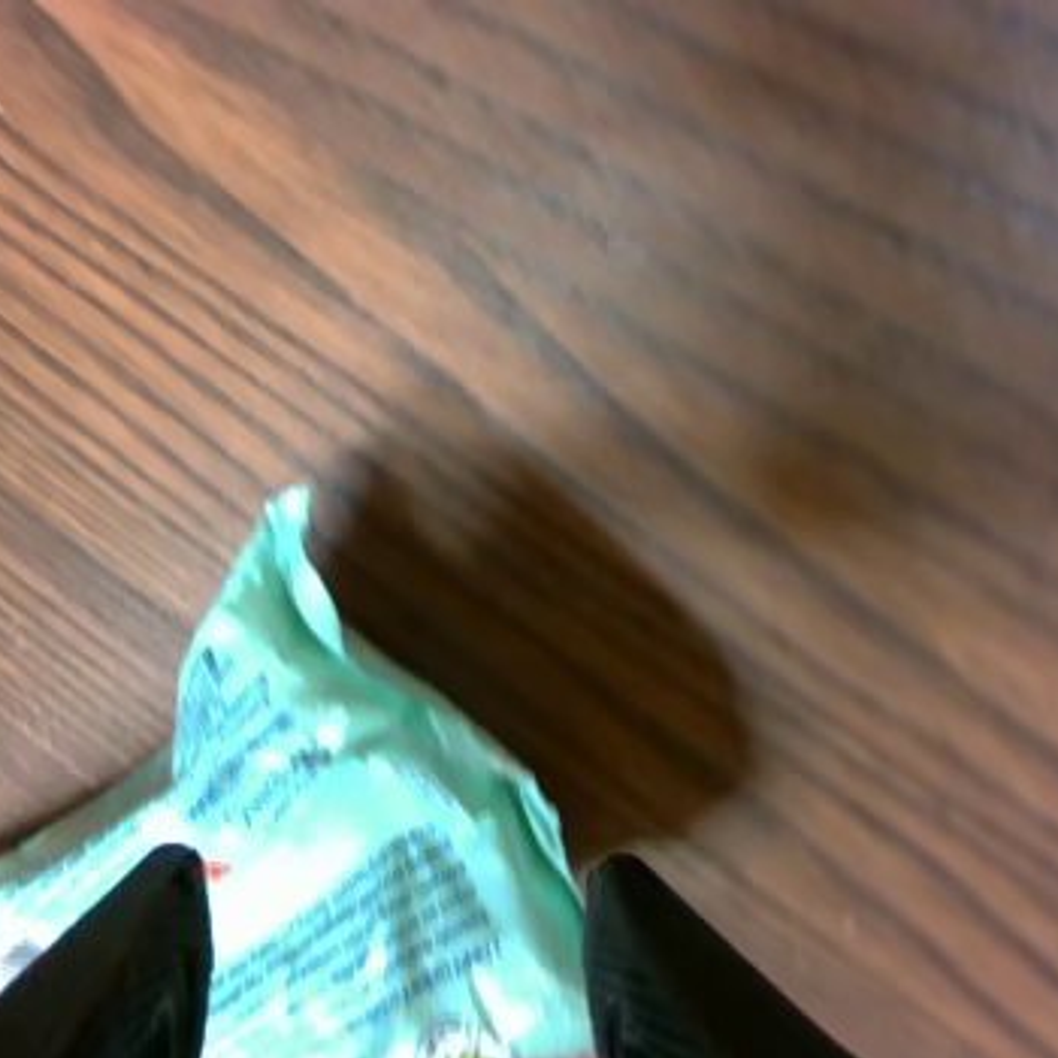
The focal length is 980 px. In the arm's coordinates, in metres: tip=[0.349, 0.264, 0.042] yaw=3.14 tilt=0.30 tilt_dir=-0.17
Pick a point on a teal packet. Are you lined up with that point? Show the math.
Teal packet: pixel (364, 817)
Spot straight below the gripper: (474, 741)
Offset right in the image ≈ -0.012 m
Offset up in the image ≈ -0.009 m
Image right, in the arm's axes = (cos(yaw), sin(yaw)) = (cos(3.14), sin(3.14)) = (-1.000, 0.002)
Image up, in the arm's axes = (-sin(yaw), cos(yaw)) = (-0.002, -1.000)
Move = offset right · image right + offset up · image up = -0.012 · (-1.000, 0.002) + (-0.009) · (-0.002, -1.000) = (0.012, 0.009) m
New position = tip + move = (0.349, 0.264) + (0.012, 0.009) = (0.361, 0.273) m
Length of the move = √(0.012² + 0.009²) = 0.015 m
Lined up (within 0.02 m)? 0.015 < 0.02, so yes
